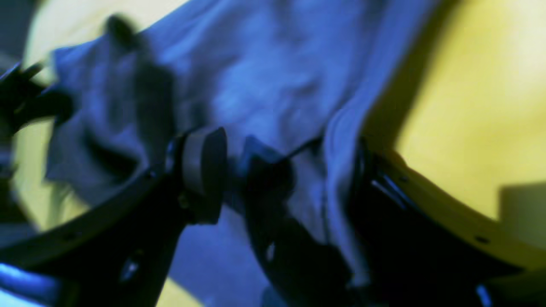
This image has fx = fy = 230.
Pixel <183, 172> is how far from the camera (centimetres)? 8.5
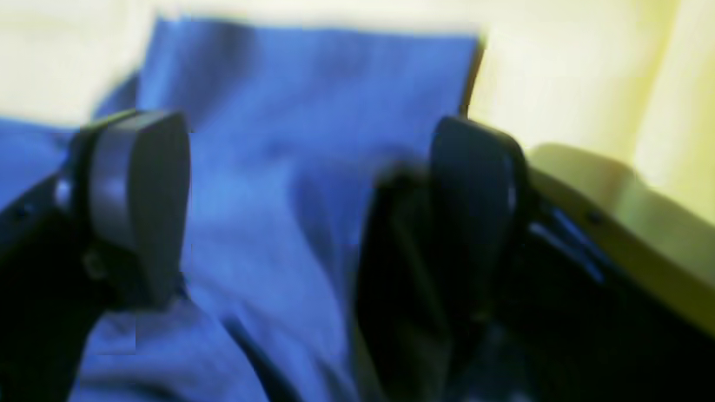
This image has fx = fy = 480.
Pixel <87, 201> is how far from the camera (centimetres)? 7.5
